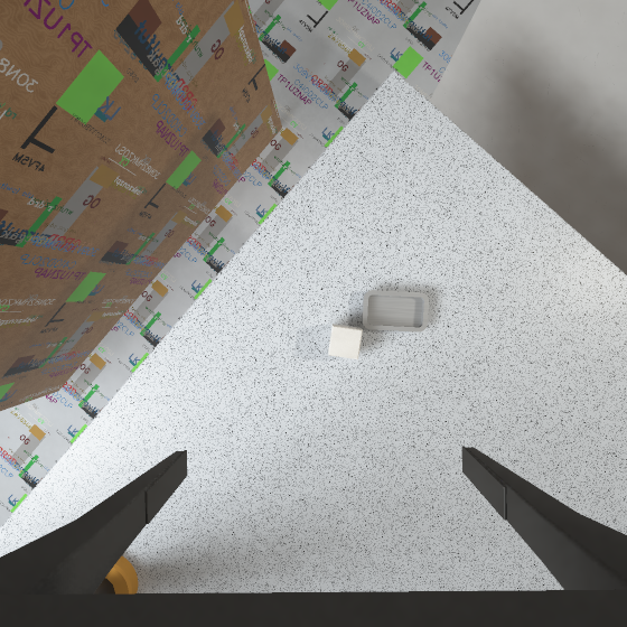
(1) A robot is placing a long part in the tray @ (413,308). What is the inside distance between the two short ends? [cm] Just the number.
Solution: 7
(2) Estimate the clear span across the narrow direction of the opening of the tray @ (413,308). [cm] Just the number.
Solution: 4
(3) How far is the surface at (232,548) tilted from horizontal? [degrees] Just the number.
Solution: 0
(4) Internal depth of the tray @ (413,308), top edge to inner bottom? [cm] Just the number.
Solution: 1
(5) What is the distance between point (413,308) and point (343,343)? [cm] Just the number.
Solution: 11
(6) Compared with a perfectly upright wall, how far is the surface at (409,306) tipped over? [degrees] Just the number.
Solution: 90
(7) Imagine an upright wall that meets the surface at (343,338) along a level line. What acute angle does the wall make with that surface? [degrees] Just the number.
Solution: 90
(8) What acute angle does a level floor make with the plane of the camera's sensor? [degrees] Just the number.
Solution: 3
